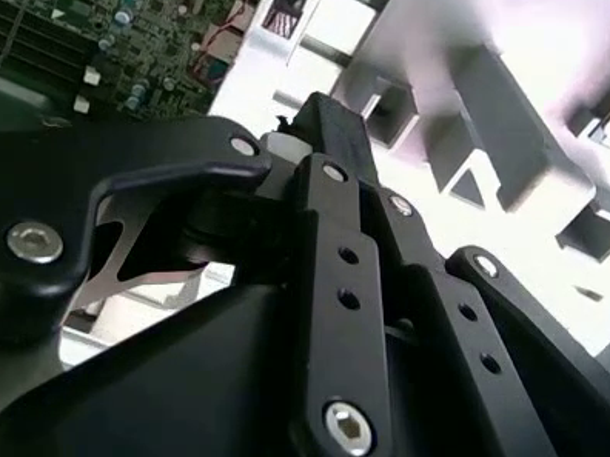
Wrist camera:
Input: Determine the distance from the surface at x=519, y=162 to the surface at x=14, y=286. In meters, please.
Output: 0.240 meters
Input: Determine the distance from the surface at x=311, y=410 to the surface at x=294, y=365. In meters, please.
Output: 0.007 meters
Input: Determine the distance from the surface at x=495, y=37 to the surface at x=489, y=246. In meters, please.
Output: 0.163 meters
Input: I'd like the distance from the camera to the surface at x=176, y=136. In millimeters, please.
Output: 105 millimeters
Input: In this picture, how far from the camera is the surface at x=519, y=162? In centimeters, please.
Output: 26.8 centimeters
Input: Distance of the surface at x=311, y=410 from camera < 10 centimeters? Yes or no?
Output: yes
